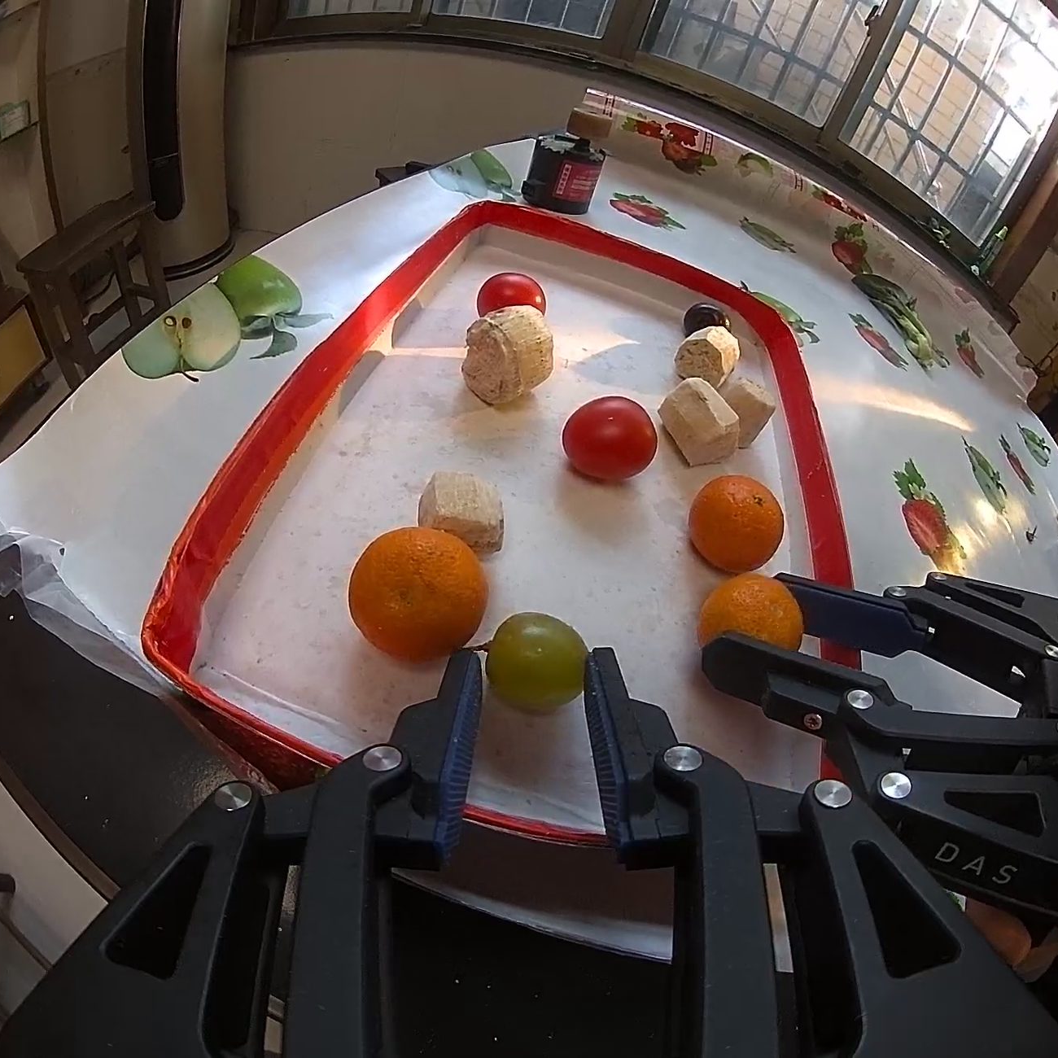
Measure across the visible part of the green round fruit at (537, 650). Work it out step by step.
Physical size ≈ 2.7 cm
Opposite edges: (529, 712), (542, 613)
Size in the image = √((542 - 529)² + (712 - 613)²) = 100 px
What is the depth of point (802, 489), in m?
0.206
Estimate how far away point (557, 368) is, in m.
0.222
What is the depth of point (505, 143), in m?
0.359
